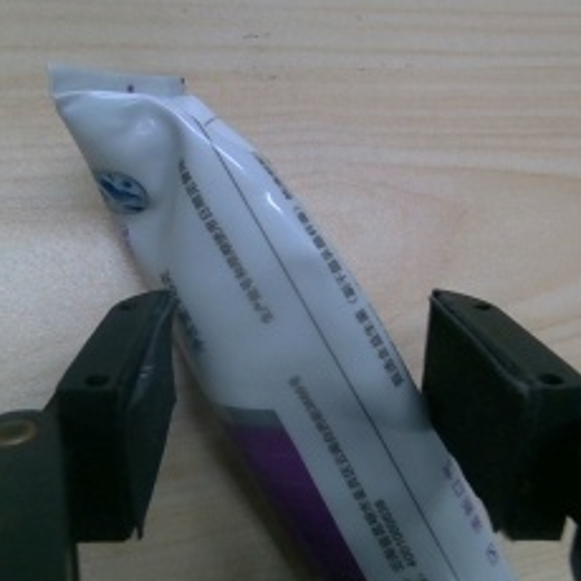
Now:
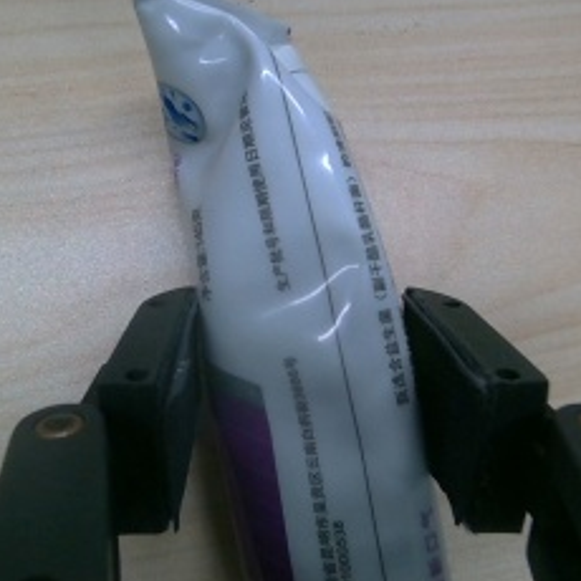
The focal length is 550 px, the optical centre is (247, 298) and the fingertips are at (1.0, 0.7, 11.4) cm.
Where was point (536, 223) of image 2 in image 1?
[508, 241]
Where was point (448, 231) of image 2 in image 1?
[437, 245]
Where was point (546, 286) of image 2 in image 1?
[517, 296]
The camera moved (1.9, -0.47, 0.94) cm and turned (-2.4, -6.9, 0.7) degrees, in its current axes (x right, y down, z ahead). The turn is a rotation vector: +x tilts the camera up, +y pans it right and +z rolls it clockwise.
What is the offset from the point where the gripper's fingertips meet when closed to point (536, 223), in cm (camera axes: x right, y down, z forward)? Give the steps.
Match in image 1: (508, 241)
Lens distortion: small
Without the rotation = (508, 241) rotated by (2.4, 6.9, -0.7) degrees = (595, 209)
Shift in x = 595 - 536 = 59 px
Pixels from centre = 595 - 247 = 348 px
Depth = (focal length × move right - pixels from centre × move ahead) / shift = (550 × 1.9 - 348 × 0.94) / 59 = (1045 - 327.12) / 59 = 717.88 / 59 = 12.2 cm
Right of the camera = (x - centre x) × depth / focal length = (536 - 247) × 12.2 / 550 = 6.4 cm
Down from the camera = (y - centre y) × depth / focal length = (223 - 298) × 12.2 / 550 = -1.7 cm
From the fingertips = (right, down, depth) - fingertips = (6.4, -1.7, 12.2) - (1.0, 0.7, 11.4) = (5.4, -2.4, 0.8) cm
Would the fingertips close on that exact spot? no
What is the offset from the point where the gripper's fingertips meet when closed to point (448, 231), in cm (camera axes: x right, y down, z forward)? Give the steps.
Match in image 1: (437, 245)
Lens distortion: small
Without the rotation = (437, 245) rotated by (2.4, 6.9, -0.7) degrees = (515, 215)
Shift in x = 515 - 448 = 67 px
Pixels from centre = 515 - 247 = 268 px
Depth = (focal length × move right - pixels from centre × move ahead) / shift = (550 × 1.9 - 268 × 0.94) / 67 = (1045 - 251.92) / 67 = 793.08 / 67 = 11.8 cm
Right of the camera = (x - centre x) × depth / focal length = (448 - 247) × 11.8 / 550 = 4.3 cm
Down from the camera = (y - centre y) × depth / focal length = (231 - 298) × 11.8 / 550 = -1.4 cm
From the fingertips = (right, down, depth) - fingertips = (4.3, -1.4, 11.8) - (1.0, 0.7, 11.4) = (3.3, -2.1, 0.4) cm
Would the fingertips close on that exact spot? no
